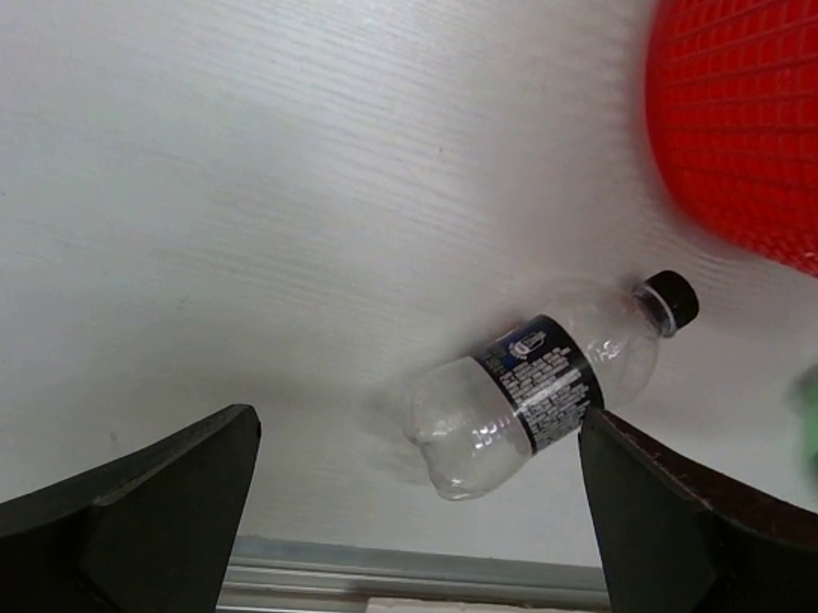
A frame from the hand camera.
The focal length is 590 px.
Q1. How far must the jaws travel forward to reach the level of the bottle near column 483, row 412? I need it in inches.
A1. 2.4 in ahead.

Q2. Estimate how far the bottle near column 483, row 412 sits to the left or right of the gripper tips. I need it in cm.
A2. My estimate is 2.5 cm to the right.

